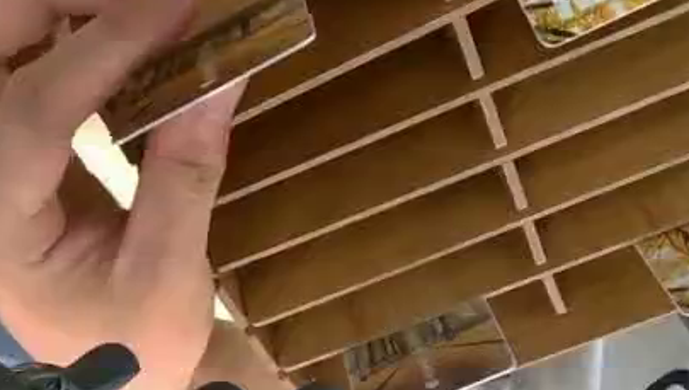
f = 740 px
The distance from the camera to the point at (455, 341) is 0.260 metres.
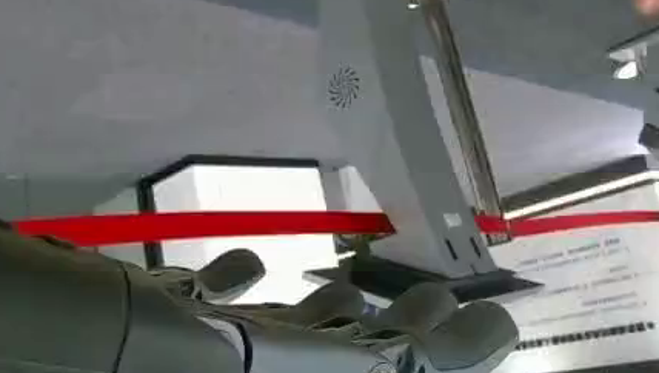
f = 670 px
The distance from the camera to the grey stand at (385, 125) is 1.443 metres.
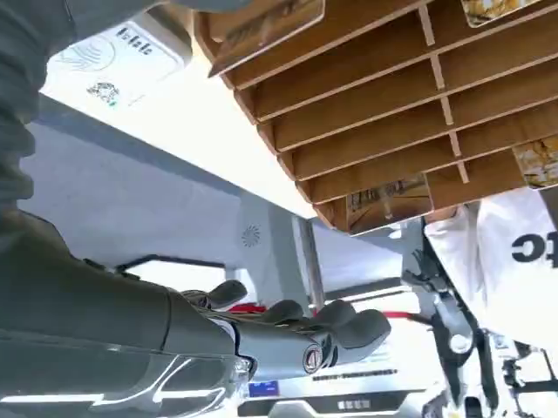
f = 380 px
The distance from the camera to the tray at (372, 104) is 0.213 metres.
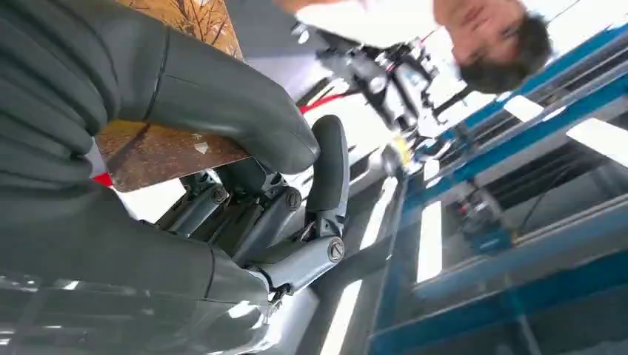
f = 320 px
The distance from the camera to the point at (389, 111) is 1.932 metres.
